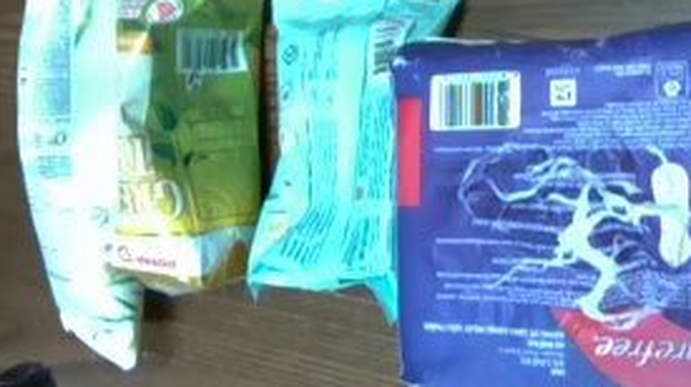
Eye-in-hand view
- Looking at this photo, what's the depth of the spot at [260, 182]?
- 0.382m
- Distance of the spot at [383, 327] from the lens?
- 0.352m
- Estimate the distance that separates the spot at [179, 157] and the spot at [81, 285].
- 0.088m
